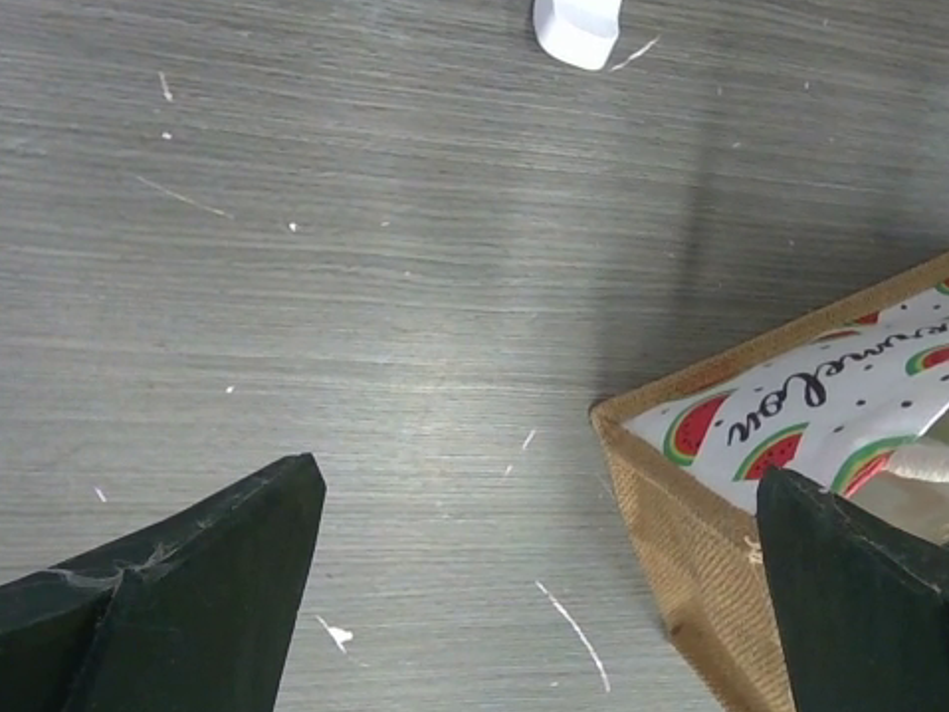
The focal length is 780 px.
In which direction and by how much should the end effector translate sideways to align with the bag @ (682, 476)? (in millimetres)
About 52 millimetres to the right.

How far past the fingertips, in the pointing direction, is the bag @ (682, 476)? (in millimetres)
79 millimetres ahead.

